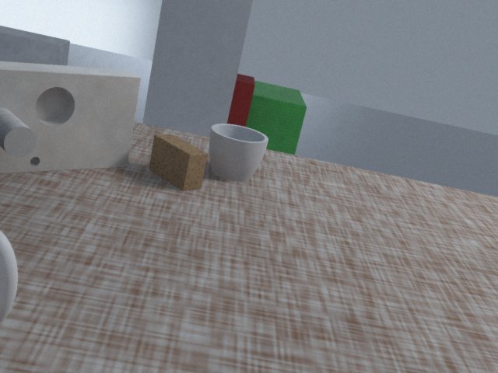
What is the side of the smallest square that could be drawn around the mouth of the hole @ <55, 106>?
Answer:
Around 3.7 centimetres
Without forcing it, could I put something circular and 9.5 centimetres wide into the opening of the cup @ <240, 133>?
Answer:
No
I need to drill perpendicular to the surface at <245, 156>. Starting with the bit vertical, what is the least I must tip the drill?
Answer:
Around 83 deg
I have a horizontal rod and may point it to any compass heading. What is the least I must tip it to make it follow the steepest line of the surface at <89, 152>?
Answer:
Around 90 deg
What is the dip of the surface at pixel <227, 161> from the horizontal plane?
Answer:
Around 78 deg
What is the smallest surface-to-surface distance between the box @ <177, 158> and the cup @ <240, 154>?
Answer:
Around 3.5 centimetres
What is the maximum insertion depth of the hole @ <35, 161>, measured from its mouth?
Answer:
Around 0.6 centimetres
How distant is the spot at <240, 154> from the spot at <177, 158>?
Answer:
Around 7.4 centimetres
